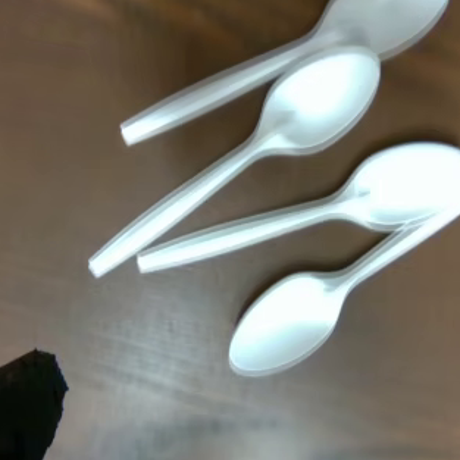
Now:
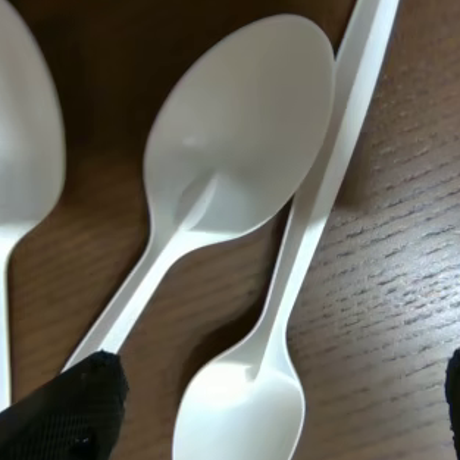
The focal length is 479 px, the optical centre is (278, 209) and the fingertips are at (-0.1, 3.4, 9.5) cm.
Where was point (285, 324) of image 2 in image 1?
[354, 281]
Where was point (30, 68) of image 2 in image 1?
[368, 99]
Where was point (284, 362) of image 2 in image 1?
[344, 297]
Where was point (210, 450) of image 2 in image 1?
[272, 323]
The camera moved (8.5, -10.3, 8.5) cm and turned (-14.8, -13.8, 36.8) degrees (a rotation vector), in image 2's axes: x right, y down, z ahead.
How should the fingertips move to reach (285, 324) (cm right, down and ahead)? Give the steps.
In image 1: (354, 281)
Lens distortion: small
Without the rotation = (354, 281) rotated by (14.8, 13.8, -36.8) degrees = (464, 62)
Shift in y = 62 - 324 = -262 px
Pixels from centre = 62 - 209 = -147 px
Depth = (focal length · move down - pixels from centre · move ahead) / shift = (479 · (-10.3) - (-147) · 8.5) / (-262) = (-4933.7 - (-1249.5)) / (-262) = -3684.2 / (-262) = 14.1 cm
Right of the camera = (x - centre x) · depth / focal length = (285 - 278) · 14.1 / 479 = 0.2 cm
Down from the camera = (y - centre y) · depth / focal length = (324 - 209) · 14.1 / 479 = 3.4 cm
From the fingertips = (right, down, depth) - fingertips = (0.2, 3.4, 14.1) - (-0.1, 3.4, 9.5) = (0.3, 0.0, 4.6) cm
Between the fingers? no
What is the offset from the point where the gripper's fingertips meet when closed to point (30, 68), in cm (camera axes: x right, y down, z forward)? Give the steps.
In image 1: (368, 99)
Lens distortion: small
Without the rotation = (368, 99) rotated by (14.8, 13.8, -36.8) degrees = (360, -125)
Shift in x = 360 - 30 = 330 px
Pixels from centre = 360 - 278 = 82 px
Depth = (focal length · move right - pixels from centre · move ahead) / shift = (479 · 8.5 - 82 · 8.5) / 330 = (4071.5 - 697) / 330 = 3374.5 / 330 = 10.2 cm
Right of the camera = (x - centre x) · depth / focal length = (30 - 278) · 10.2 / 479 = -5.3 cm
Down from the camera = (y - centre y) · depth / focal length = (68 - 209) · 10.2 / 479 = -3.0 cm
From the fingertips = (right, down, depth) - fingertips = (-5.3, -3.0, 10.2) - (-0.1, 3.4, 9.5) = (-5.2, -6.4, 0.7) cm
Between the fingers? no
